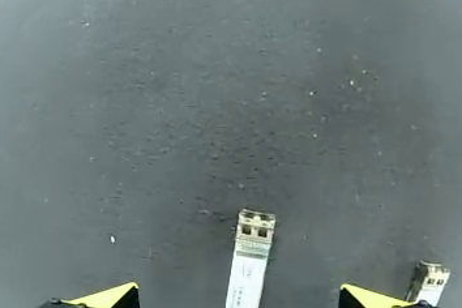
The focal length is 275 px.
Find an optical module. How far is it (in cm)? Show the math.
Location: (245, 291)
Edges: (230, 271), (263, 277)
Size in pixels = √((263 − 230)² + (277 − 271)²) = 34 px
Actual size ≈ 1.4 cm
Distance from the camera = focal length × actual size / size in pixels = 275 × 1.4 / 34 = 11.3 cm
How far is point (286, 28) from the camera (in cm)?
10.8
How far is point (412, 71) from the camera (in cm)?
10.4
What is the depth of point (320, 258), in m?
0.113
